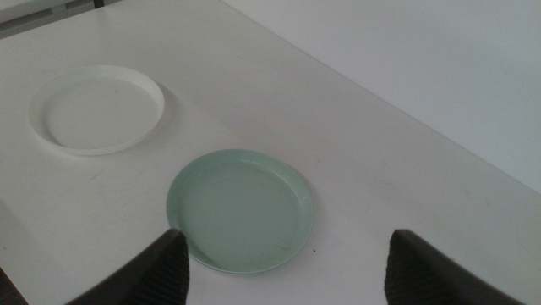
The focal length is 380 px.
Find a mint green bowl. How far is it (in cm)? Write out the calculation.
Pixel: (241, 207)
Edges: (166, 211), (313, 211)
Size in the image = 313 - 166 = 147 px
Physical size ≈ 18.6 cm
Depth = focal length · physical size / size in the image = 380 · 18.6 / 147 = 48.1 cm
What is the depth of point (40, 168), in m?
0.513
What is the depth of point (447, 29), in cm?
56.0
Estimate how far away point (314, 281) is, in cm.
45.6
